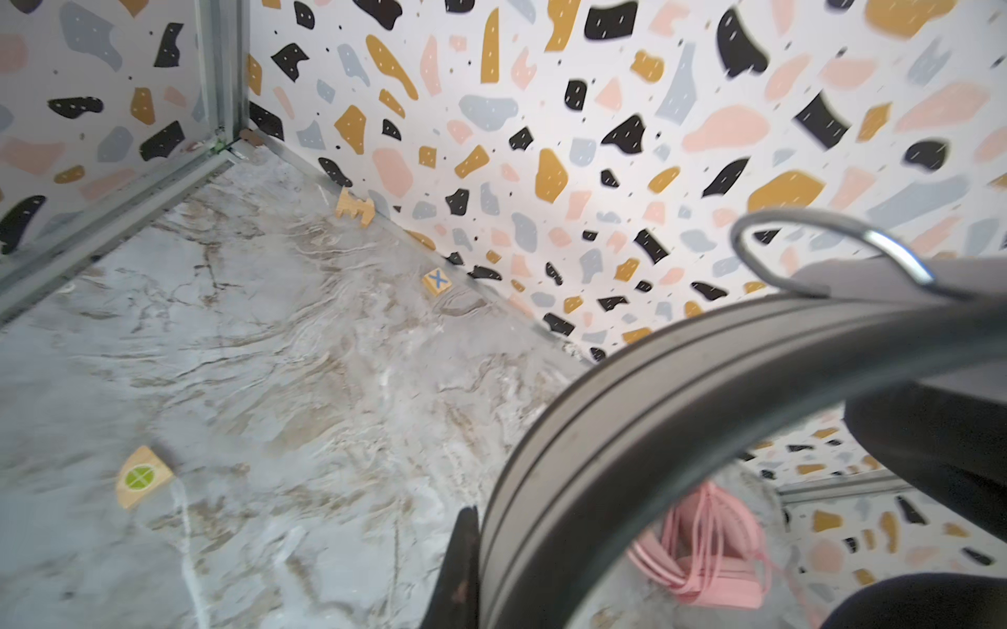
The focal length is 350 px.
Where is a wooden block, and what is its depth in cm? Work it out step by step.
Position in the image: (145, 473)
Endpoints: (126, 461), (150, 493)
Apparent size = sqrt((150 - 126)**2 + (493 - 461)**2) = 40 px
True size ~ 2.8 cm
Distance = focal length * true size / apparent size = 350 * 2.8 / 40 = 24.5 cm
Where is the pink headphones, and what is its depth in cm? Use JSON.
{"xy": [711, 577], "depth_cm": 43.2}
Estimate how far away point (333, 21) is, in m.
0.363
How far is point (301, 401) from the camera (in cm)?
34.7
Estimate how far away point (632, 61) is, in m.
0.332
